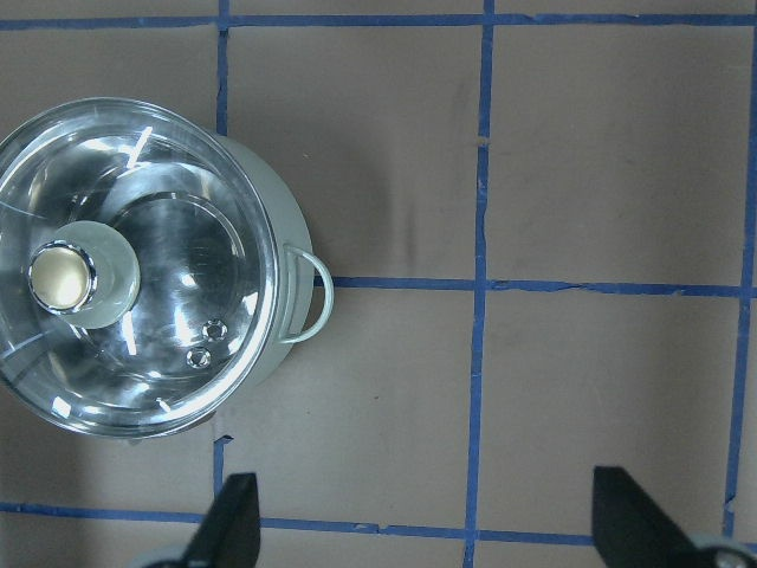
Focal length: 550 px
**how much further does the gripper need to advance to be level with the lid at (122, 165)
In cm, please. Roughly is fine. Number only.**
30

**From the hand camera, give the lid at (122, 165)'s vertical offset from the gripper centerline. In cm, please. Roughly is fine. Number only. Positive means up.**
12

**Q: lateral offset of the lid at (122, 165) from the end effector's fingertips. In cm, please. Roughly is fine. Number only. Use signs: + is right.**
-22

